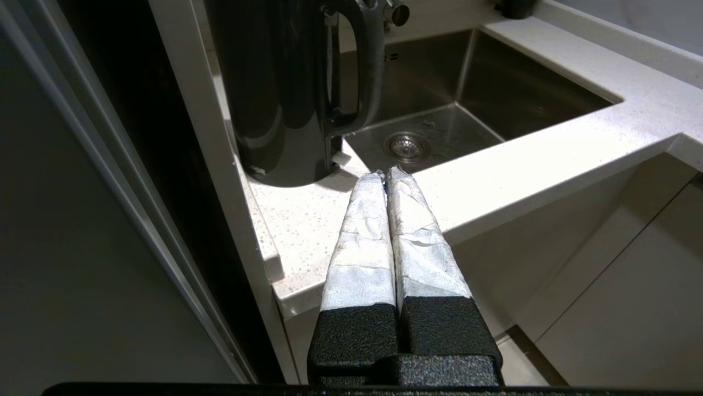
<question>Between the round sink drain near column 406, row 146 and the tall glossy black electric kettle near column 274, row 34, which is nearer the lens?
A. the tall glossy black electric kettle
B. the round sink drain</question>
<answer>A</answer>
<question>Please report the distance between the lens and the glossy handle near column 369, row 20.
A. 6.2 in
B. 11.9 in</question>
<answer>B</answer>
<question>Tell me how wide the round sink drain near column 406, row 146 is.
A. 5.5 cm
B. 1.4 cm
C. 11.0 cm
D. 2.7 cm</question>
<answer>C</answer>
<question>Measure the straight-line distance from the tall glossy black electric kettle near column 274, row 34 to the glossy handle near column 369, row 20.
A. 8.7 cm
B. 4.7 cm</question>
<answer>A</answer>
